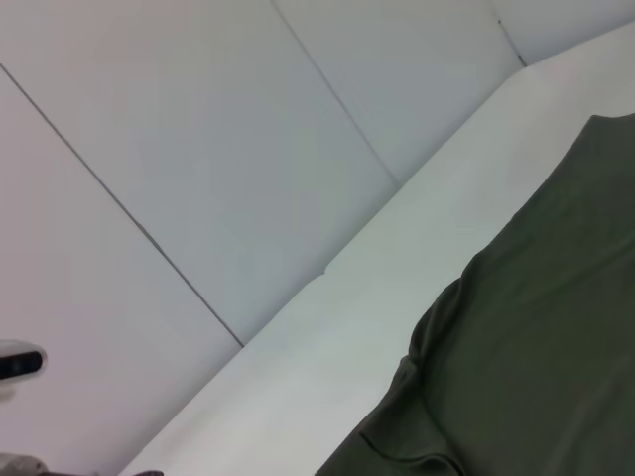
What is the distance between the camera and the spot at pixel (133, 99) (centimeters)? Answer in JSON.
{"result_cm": 82.0}
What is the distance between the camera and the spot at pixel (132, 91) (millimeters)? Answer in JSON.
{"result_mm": 819}
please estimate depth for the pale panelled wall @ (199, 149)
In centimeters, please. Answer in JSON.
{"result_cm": 86.5}
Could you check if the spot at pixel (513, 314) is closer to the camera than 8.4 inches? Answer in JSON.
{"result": false}
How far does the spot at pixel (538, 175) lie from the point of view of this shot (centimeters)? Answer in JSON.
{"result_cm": 71.0}
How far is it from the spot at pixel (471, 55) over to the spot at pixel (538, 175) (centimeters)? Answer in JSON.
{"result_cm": 48.4}
